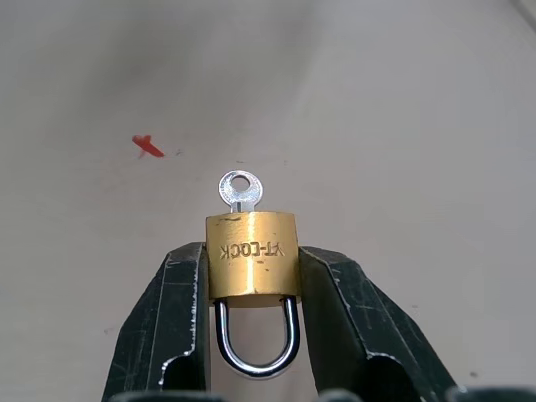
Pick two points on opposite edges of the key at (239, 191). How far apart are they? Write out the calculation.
Actual span ≈ 1.2 cm
Edges: (219, 191), (262, 191)
Span in the image = 262 - 219 = 43 px
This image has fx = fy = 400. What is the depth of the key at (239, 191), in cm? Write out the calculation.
Depth = focal length × actual span / span in the image = 400 × 1.2 / 43 = 11.2 cm
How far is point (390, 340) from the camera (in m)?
0.07
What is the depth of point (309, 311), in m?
0.09
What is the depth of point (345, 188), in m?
0.16
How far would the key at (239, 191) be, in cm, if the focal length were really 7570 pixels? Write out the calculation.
Depth = focal length × actual span / span in the image = 7570 × 1.2 / 43 = 211.3 cm
